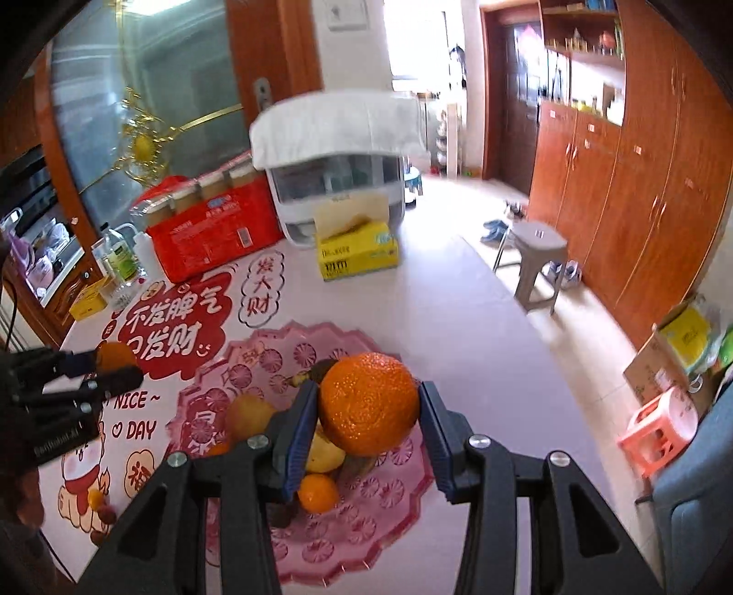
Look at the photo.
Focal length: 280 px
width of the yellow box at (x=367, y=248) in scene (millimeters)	73
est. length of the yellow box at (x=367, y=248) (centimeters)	13.2
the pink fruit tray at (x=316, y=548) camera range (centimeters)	17.4
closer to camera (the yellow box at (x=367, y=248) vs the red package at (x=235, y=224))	yellow box
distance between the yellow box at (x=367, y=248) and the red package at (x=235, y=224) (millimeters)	296
